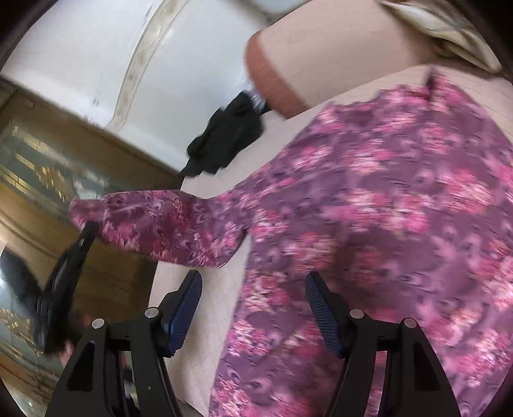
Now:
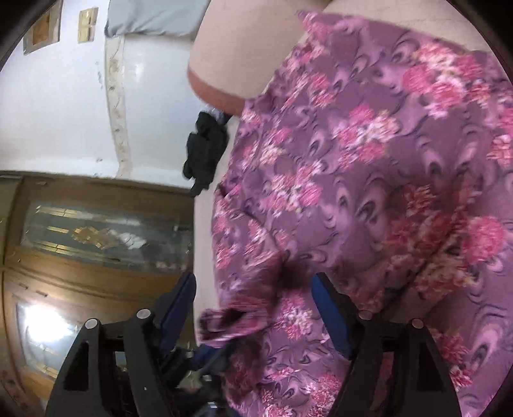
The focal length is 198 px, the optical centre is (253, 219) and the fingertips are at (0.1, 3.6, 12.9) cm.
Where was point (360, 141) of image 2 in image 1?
[466, 196]
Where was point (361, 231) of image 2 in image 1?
[461, 263]
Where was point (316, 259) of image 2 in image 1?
[417, 283]
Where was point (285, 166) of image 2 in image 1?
[376, 184]
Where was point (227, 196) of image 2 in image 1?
[272, 187]
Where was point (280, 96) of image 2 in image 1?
[376, 118]
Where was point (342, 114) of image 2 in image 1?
[450, 167]
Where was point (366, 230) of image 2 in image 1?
[465, 263]
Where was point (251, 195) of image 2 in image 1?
[313, 197]
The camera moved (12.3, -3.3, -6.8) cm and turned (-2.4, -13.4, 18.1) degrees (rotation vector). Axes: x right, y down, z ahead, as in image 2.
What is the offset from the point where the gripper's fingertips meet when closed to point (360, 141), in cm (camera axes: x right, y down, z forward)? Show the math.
Match in image 1: (466, 196)
Lens distortion: too large to triangulate
Estimated depth ≈ 11.7 cm
Right of the camera ≈ 7.5 cm
Down from the camera ≈ -5.5 cm
From the fingertips = (right, down, depth) − fingertips = (7.5, -5.5, 11.7) − (0.1, 3.6, 12.9) = (7.4, -9.1, -1.2) cm
Would the fingertips close on that exact spot? no
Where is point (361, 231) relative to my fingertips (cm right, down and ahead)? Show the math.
Match in image 1: (461, 263)
Lens distortion: too large to triangulate
Estimated depth ≈ 11.5 cm
Right of the camera ≈ 7.0 cm
Down from the camera ≈ 0.8 cm
From the fingertips = (right, down, depth) − fingertips = (7.0, 0.8, 11.5) − (0.1, 3.6, 12.9) = (6.9, -2.8, -1.4) cm
Would the fingertips close on that exact spot? no
